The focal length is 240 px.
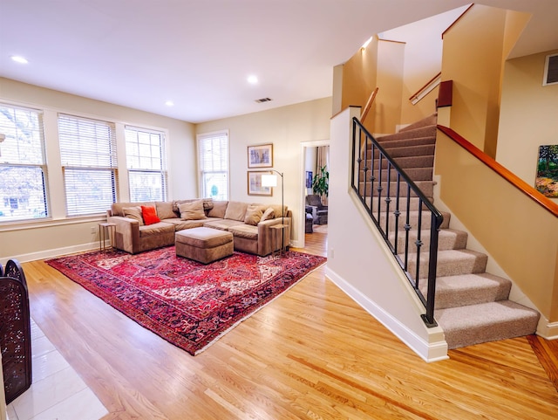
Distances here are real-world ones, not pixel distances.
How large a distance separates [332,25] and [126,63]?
2634mm

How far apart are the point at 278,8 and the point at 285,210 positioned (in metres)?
3.35

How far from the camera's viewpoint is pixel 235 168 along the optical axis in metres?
5.86

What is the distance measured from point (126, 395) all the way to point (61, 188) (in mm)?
4292

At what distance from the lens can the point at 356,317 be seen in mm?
2338

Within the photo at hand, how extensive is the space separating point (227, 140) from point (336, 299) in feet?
15.0

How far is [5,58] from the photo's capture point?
3.05 meters

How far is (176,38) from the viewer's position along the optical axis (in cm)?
264

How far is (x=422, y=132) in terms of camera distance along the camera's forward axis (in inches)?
135

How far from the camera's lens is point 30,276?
3.32 m

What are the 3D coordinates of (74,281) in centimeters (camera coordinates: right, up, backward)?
(-263, -92, -314)

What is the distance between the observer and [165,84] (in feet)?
12.7

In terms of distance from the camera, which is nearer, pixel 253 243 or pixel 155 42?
pixel 155 42

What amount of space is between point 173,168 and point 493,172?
5986 mm

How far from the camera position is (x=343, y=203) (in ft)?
9.61

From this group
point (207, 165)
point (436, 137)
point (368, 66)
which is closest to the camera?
point (436, 137)

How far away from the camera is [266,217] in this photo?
4.55 metres

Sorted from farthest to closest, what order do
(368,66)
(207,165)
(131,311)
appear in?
(207,165), (368,66), (131,311)

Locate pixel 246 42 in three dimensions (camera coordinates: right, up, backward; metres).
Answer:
(-0.36, 1.84, -2.68)

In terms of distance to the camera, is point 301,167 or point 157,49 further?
point 301,167

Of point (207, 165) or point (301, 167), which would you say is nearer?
point (301, 167)

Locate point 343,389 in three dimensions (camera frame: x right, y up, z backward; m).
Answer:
(0.40, -1.11, -1.51)

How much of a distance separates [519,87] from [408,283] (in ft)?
9.00
